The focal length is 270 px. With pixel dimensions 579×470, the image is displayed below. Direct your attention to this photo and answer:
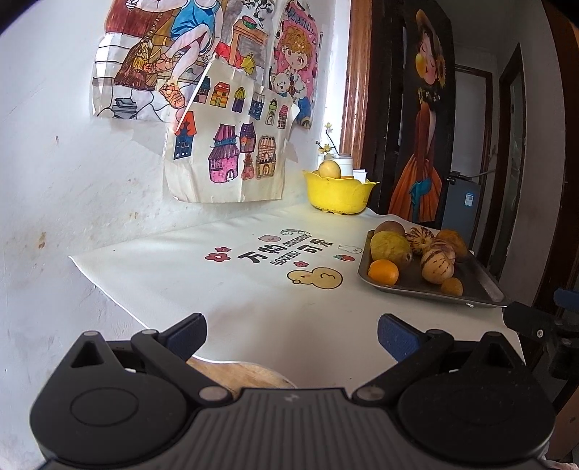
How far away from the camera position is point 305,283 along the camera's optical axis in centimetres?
28.8

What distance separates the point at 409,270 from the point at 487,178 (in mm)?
2435

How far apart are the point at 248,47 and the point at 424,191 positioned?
1.16 meters

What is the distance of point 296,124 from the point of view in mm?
670

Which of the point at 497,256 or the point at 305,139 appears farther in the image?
the point at 497,256

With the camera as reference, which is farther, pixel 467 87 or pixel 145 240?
pixel 467 87

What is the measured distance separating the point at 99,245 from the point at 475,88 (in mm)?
2977

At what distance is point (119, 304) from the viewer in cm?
19.8

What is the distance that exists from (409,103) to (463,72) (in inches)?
70.32

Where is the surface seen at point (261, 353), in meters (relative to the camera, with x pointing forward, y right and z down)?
(0.174, -0.021, 0.070)

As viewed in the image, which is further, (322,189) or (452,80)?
(452,80)

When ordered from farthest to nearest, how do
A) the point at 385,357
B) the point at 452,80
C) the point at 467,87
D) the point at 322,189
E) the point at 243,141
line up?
the point at 467,87
the point at 452,80
the point at 322,189
the point at 243,141
the point at 385,357

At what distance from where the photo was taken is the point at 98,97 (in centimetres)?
22.6

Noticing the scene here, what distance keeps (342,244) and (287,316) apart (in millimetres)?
253

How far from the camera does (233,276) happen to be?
11.13 inches

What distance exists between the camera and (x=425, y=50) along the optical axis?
96.4 cm

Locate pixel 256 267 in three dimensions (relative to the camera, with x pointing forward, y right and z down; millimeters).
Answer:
(314, -41, 19)

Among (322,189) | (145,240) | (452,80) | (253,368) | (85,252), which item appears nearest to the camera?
(253,368)

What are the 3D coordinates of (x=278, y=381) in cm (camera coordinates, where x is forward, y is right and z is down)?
(14.9, -0.8, 7.9)

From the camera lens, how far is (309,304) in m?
0.24

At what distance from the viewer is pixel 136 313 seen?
0.624ft

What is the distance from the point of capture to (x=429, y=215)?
55.04 inches

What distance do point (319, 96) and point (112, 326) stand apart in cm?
80.6
